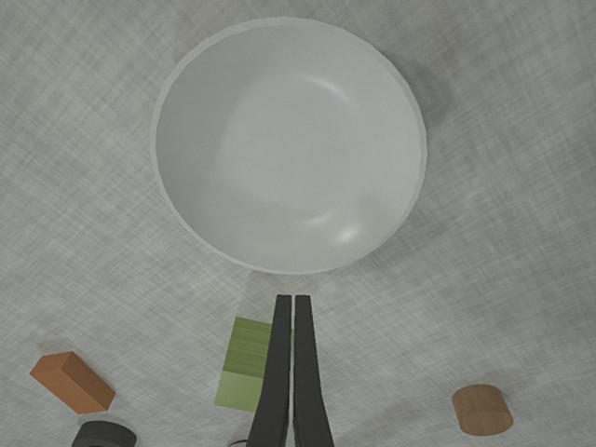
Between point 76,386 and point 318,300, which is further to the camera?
point 76,386

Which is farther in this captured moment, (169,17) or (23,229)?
(23,229)

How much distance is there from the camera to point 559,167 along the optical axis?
201 millimetres

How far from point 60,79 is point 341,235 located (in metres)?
0.178

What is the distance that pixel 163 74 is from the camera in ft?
0.600

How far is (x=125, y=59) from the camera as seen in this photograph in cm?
17.9

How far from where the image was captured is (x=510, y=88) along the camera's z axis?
179 millimetres

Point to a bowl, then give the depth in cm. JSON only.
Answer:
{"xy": [288, 145], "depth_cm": 19.7}

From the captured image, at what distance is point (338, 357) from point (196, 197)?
0.196m

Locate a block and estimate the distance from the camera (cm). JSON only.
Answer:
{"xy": [244, 365], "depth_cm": 25.5}

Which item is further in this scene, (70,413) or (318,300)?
(70,413)

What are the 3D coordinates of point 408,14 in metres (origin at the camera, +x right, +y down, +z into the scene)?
(0.051, -0.097, 0.163)

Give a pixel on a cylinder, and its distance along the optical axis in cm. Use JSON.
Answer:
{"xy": [481, 410], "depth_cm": 30.6}

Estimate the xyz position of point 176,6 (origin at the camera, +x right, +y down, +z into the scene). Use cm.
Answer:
(-5.7, -10.3, 16.5)

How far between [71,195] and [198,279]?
0.102 m

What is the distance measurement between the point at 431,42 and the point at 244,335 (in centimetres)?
23.1

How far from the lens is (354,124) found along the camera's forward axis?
0.188 meters

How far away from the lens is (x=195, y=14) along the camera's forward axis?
0.167 m

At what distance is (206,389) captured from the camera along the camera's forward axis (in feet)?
1.156

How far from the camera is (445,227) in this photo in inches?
8.99
